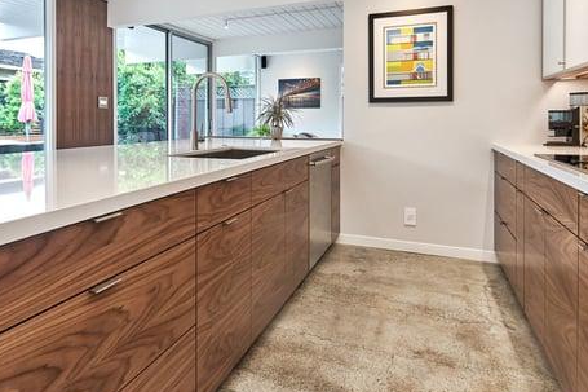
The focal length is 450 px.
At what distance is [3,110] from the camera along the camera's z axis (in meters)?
3.97

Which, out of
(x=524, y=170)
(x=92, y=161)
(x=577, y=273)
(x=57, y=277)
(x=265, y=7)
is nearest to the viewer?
(x=57, y=277)

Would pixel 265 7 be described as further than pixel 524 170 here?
Yes

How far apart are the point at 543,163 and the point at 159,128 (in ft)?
16.2

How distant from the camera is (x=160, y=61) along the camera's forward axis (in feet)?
19.3

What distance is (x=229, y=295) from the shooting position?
1.64m

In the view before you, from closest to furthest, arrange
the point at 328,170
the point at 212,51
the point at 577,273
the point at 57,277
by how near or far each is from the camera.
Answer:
the point at 57,277, the point at 577,273, the point at 328,170, the point at 212,51

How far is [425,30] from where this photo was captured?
342 cm

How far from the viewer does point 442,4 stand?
3375 millimetres

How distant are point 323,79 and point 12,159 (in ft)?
22.2

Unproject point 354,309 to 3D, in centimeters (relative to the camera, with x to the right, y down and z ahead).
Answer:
(33, 61, 247)

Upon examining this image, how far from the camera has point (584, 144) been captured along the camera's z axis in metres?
2.73

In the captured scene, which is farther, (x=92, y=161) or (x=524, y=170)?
(x=524, y=170)

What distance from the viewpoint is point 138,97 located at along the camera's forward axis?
18.0 feet

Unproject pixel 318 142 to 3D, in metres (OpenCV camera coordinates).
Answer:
(0.19, -0.41, 3.53)

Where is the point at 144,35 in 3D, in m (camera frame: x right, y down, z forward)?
(-1.87, -1.99, 5.57)

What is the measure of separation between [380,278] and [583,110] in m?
1.59

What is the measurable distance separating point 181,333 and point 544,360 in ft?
5.06

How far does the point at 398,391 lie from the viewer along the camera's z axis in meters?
1.71

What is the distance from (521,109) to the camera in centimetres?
326

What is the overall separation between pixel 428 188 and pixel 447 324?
1.47m

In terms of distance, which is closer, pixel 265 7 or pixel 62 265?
pixel 62 265

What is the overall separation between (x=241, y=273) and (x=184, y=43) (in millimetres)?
5471
